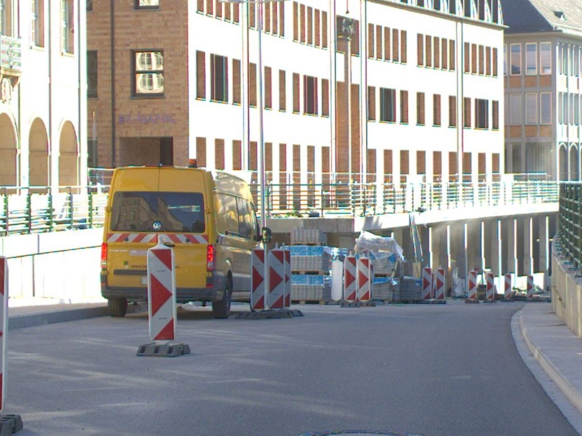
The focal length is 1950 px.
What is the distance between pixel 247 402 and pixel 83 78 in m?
55.6

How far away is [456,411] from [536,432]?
1.68 meters

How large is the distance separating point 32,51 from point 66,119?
4.77 meters

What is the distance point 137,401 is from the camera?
1546 centimetres

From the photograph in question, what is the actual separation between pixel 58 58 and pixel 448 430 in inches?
2189

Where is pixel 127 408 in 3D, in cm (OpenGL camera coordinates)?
(-126, -145, -1497)

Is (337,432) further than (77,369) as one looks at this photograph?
No

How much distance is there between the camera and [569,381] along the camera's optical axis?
18.0m

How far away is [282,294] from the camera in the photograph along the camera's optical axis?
32.8 metres

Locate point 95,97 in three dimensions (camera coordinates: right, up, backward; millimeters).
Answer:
(-7201, 4421, -71874)

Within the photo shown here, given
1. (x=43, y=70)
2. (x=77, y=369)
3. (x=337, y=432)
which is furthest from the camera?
(x=43, y=70)

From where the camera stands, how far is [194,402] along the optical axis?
1552 centimetres

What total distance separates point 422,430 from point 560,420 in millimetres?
1387

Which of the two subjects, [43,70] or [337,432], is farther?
[43,70]

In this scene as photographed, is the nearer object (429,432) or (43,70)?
(429,432)

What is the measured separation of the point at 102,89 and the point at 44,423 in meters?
59.6

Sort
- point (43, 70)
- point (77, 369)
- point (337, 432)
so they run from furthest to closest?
point (43, 70) → point (77, 369) → point (337, 432)

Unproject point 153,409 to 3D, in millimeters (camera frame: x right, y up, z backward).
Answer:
(-1056, -1455, -14977)

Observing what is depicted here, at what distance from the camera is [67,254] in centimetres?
5238

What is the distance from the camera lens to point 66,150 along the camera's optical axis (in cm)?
6874

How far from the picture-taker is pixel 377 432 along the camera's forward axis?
13.4 metres

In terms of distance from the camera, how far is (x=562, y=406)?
15.5m

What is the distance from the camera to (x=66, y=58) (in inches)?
2700
